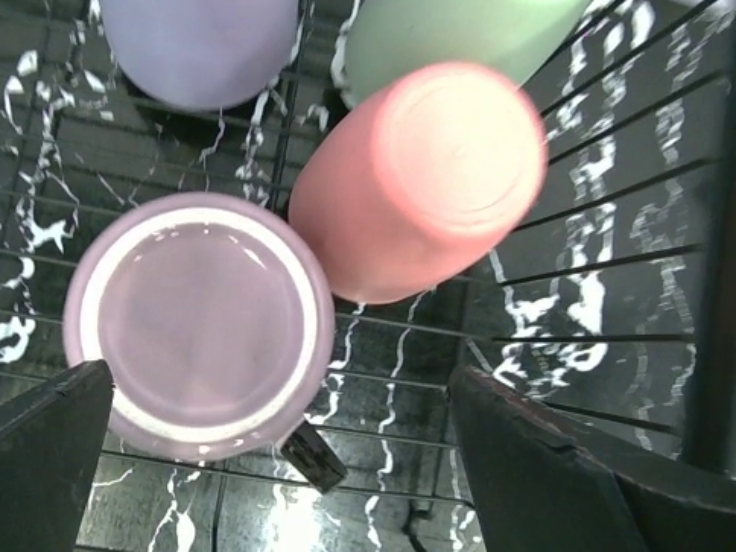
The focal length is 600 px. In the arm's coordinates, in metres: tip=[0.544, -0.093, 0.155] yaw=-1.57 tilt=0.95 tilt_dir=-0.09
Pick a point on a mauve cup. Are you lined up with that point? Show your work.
Mauve cup: at (203, 301)
Spot straight below the gripper: (269, 375)
Error right in the picture ≈ -0.020 m
Error up in the picture ≈ 0.022 m
Picture right, in the arm's axes = (cos(yaw), sin(yaw)) = (cos(-1.57), sin(-1.57)) = (0.001, -1.000)
Picture up, in the arm's axes = (-sin(yaw), cos(yaw)) = (1.000, 0.001)
Move = error right × picture right + error up × picture up = -0.020 × (0.001, -1.000) + 0.022 × (1.000, 0.001) = (0.022, 0.020) m
Target = tip + move = (0.544, -0.093) + (0.022, 0.020) = (0.566, -0.073) m
Distance to move = √(0.022² + 0.020²) = 0.030 m
Lined up (within 0.02 m)? 0.030 ≥ 0.02, so no
